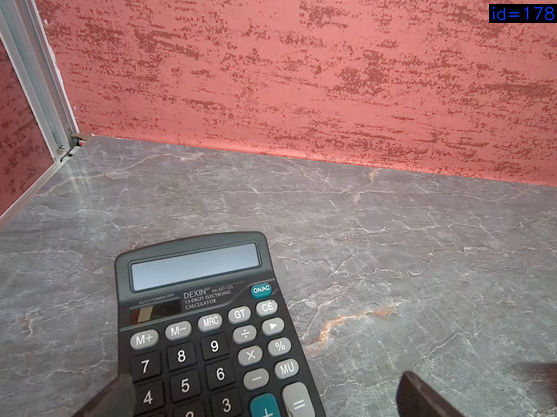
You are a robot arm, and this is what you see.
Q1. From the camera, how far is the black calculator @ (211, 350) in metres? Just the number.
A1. 0.178

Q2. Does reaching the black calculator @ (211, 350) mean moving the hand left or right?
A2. left

